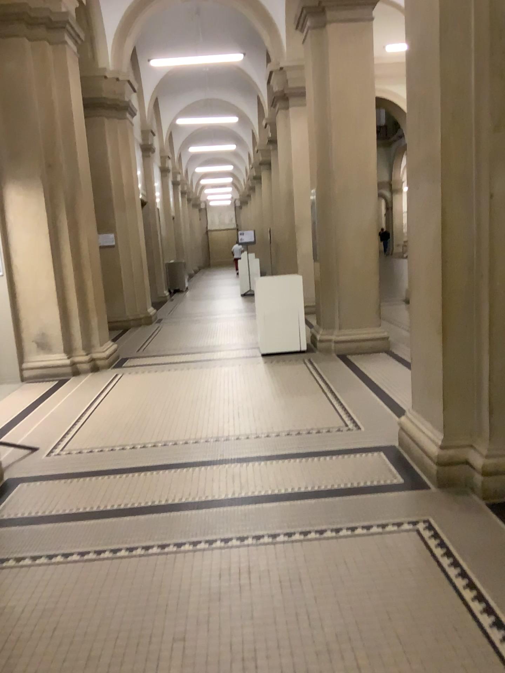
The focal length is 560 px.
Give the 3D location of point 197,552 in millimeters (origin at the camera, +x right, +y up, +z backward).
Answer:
(-275, -1062, -2717)

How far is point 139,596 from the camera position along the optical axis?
2.41 metres

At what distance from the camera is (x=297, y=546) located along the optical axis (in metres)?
2.70

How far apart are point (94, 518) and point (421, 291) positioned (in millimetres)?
2350

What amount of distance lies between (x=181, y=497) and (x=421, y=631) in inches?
64.2

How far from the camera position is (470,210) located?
9.88ft

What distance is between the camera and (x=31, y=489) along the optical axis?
11.8ft

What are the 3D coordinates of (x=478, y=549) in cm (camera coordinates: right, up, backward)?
(104, -99, -258)

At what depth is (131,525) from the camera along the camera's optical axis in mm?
3012

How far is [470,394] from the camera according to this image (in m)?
3.20

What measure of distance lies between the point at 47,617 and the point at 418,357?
2.53m

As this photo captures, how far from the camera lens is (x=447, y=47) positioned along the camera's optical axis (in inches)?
115

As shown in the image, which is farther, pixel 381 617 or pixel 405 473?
pixel 405 473

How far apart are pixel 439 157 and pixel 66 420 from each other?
12.1 feet

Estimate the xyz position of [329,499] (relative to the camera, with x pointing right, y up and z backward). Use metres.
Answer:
(0.43, -0.94, -3.16)

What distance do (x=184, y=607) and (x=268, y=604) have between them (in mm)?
350

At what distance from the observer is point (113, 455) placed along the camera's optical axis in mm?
4078

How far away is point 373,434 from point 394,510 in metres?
1.18

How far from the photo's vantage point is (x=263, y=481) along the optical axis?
137 inches
